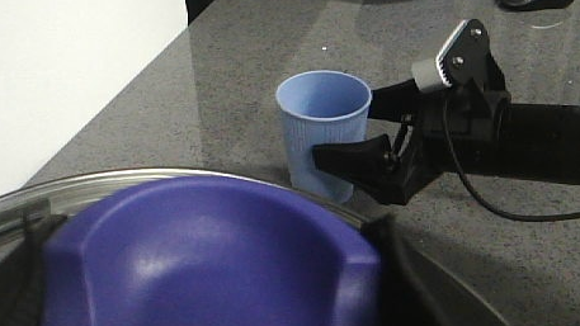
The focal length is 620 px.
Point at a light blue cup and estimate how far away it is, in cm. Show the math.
Location: (322, 103)
Endpoints: (284, 127), (357, 140)
Apparent span = sqrt((357 - 284)^2 + (140 - 127)^2) = 74 px
True span: about 6.0 cm
Depth = focal length * true span / apparent span = 620 * 6.0 / 74 = 50.3 cm
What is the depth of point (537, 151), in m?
0.422
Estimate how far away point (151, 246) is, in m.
0.099
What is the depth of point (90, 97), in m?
0.715
